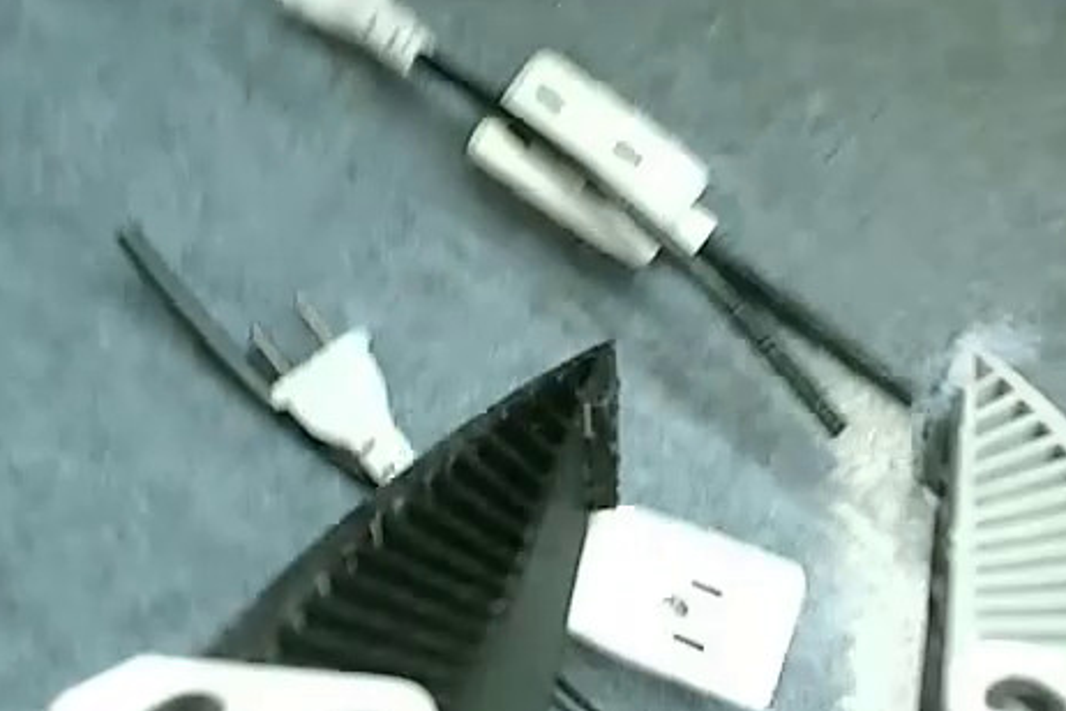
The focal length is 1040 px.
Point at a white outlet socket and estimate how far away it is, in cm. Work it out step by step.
Pixel: (684, 608)
Edge pixels: (658, 673), (708, 532)
Span in pixels = sqrt((708 - 658)^2 + (673 - 532)^2) = 150 px
Physical span ≈ 3.1 cm
Depth = focal length * physical span / span in pixels = 1040 * 3.1 / 150 = 21.5 cm
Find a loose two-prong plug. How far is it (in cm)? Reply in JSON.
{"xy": [338, 395], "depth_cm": 23.9}
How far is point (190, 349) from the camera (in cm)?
24.6
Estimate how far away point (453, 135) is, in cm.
25.1
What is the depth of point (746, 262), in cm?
24.5
